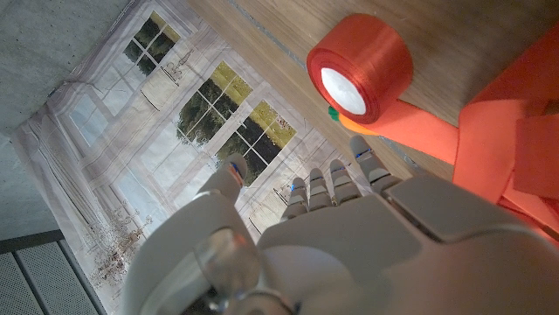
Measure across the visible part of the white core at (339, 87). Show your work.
Actual span: about 5.9 cm
Endpoints: (321, 69), (365, 113)
Apparent span = sqrt((365 - 321)^2 + (113 - 69)^2) = 62 px
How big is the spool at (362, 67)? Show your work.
Actual span: about 8.0 cm
Endpoints: (328, 33), (394, 99)
Apparent span = sqrt((394 - 328)^2 + (99 - 33)^2) = 93 px
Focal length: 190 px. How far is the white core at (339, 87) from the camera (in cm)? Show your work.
Distance = focal length * actual span / apparent span = 190 * 5.9 / 62 = 18.1 cm
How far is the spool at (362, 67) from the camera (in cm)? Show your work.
Distance = focal length * actual span / apparent span = 190 * 8.0 / 93 = 16.3 cm
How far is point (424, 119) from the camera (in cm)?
19.5
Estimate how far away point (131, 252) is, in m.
0.612
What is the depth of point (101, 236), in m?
0.649
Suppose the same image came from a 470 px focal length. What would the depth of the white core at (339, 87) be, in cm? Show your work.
Distance = focal length * actual span / apparent span = 470 * 5.9 / 62 = 44.7 cm
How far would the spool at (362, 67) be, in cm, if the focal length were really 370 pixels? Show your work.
Distance = focal length * actual span / apparent span = 370 * 8.0 / 93 = 31.8 cm
